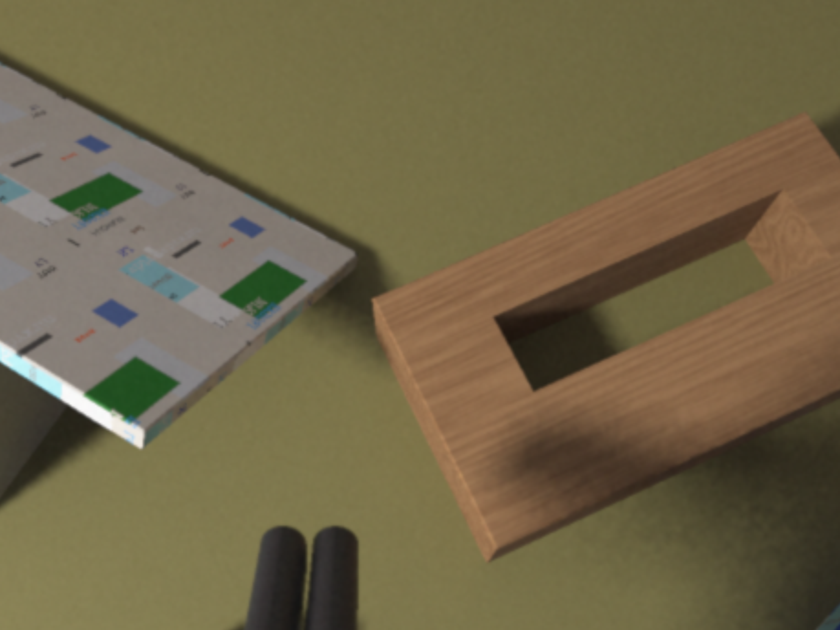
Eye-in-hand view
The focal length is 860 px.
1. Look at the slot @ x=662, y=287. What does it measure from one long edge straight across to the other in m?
About 0.021 m
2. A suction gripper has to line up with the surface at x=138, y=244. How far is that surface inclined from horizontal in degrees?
About 34°
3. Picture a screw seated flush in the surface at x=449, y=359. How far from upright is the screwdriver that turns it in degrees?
About 0°
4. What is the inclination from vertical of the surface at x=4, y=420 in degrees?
About 0°
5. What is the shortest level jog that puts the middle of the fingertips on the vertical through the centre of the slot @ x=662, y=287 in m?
About 0.104 m
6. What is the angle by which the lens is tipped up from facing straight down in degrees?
About 23°
